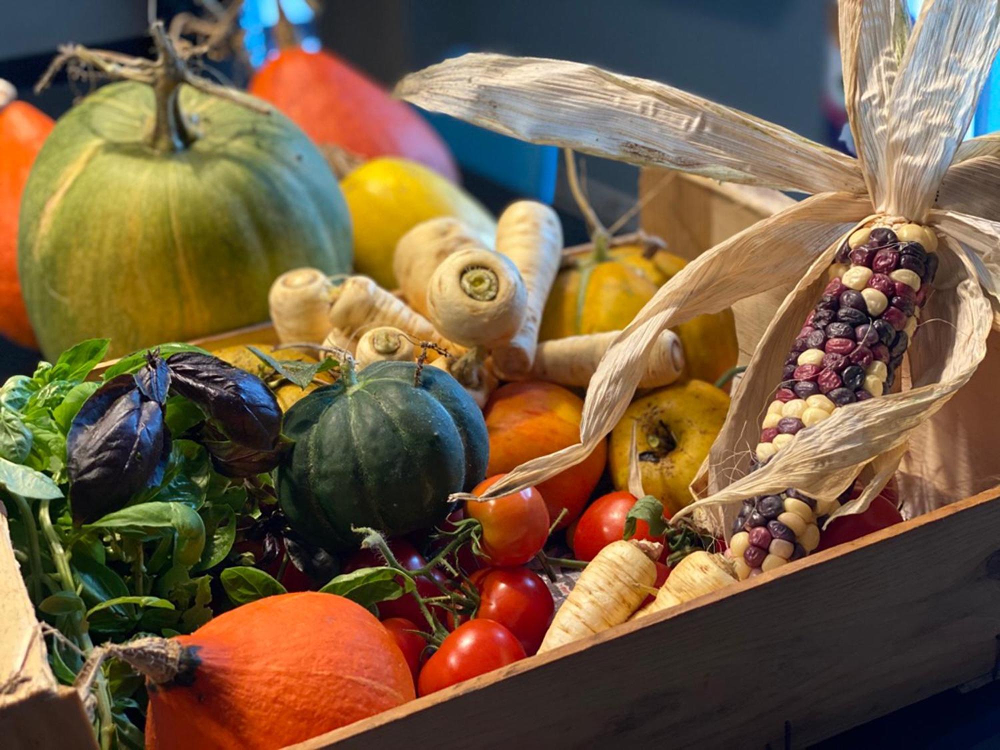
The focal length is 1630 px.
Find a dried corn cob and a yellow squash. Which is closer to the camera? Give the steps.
Dried corn cob: at (837, 375), depth ≈ 74.5 cm
Yellow squash: at (402, 209), depth ≈ 115.9 cm
Comparison: 74.5 < 115.9
Closer: dried corn cob
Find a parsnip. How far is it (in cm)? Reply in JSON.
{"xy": [537, 273], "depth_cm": 95.9}
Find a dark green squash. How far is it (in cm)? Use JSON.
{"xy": [380, 454], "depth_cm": 76.9}
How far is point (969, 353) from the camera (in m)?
0.747
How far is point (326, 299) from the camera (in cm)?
93.8
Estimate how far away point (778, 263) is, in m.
0.809
